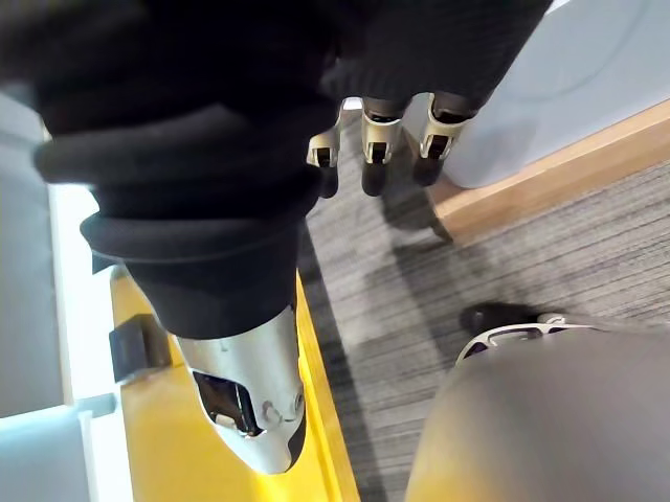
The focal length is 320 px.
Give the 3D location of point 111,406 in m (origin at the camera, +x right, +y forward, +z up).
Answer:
(-0.647, 0.956, -0.433)

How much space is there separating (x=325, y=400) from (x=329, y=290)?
0.858 ft

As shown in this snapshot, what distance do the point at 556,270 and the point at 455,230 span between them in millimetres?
192

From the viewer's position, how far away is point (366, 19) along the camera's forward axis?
0.06 m

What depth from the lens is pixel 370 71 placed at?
69mm

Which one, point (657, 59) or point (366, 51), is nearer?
point (366, 51)

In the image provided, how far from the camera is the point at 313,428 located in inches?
18.65

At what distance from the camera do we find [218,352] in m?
0.07

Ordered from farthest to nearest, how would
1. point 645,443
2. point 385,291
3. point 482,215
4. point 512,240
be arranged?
1. point 385,291
2. point 512,240
3. point 482,215
4. point 645,443

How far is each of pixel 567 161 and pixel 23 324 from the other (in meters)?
1.25

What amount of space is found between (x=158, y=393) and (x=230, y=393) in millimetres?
649

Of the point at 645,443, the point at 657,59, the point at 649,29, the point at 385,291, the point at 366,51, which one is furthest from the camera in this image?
the point at 385,291

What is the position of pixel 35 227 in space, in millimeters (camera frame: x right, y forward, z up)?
(-911, 992, 108)

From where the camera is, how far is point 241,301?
6.6 cm

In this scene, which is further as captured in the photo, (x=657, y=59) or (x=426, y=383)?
(x=426, y=383)

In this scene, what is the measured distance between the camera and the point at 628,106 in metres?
0.31

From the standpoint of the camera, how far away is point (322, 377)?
52.1 cm

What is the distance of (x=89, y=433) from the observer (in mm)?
883

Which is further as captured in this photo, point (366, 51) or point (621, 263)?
point (621, 263)

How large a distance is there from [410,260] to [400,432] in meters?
0.33

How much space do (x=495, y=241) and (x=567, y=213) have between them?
0.11 meters

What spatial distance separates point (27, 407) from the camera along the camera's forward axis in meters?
0.80

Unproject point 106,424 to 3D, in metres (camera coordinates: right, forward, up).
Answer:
(-0.643, 0.927, -0.472)
